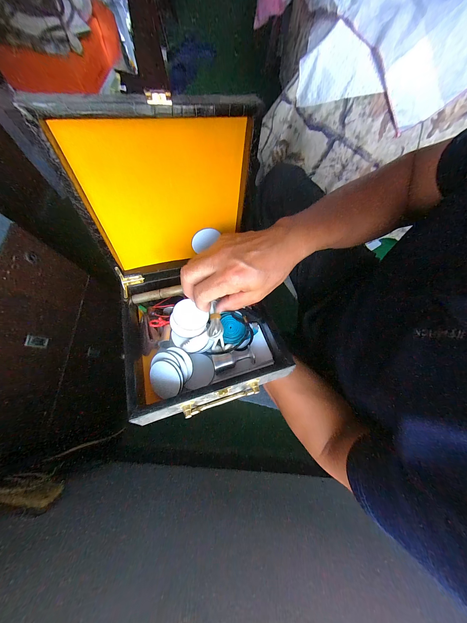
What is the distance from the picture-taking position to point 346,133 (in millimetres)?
485

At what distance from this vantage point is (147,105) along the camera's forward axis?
16.8 centimetres

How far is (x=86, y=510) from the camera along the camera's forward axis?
31.8cm

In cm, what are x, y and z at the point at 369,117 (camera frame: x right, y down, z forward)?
(30.4, -43.3, 45.7)

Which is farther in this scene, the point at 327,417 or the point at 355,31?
the point at 355,31

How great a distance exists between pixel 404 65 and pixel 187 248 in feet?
1.87

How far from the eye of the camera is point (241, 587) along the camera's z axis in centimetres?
26.3

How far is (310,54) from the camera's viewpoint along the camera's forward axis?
0.42 meters

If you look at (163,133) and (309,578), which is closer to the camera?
(163,133)

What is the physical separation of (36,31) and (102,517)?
1.33 meters

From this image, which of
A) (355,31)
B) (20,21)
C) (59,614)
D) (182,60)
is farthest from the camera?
(182,60)

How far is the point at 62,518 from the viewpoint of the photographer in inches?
11.95

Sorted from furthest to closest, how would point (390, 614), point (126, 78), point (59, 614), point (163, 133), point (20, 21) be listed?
point (126, 78)
point (20, 21)
point (390, 614)
point (59, 614)
point (163, 133)

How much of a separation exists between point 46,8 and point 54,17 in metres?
0.03

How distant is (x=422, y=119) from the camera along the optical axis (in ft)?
1.48

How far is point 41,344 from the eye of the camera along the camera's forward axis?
42.4cm

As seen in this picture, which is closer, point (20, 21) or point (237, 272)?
point (237, 272)

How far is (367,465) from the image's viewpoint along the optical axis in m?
0.23

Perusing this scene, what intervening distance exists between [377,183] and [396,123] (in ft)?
1.14

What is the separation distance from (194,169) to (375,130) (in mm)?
513

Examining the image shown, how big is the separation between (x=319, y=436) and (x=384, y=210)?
1.048 ft

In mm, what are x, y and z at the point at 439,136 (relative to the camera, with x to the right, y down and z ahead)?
(488, -413, 484)

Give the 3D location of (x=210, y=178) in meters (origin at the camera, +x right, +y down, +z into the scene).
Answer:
(-0.028, -0.161, 0.248)
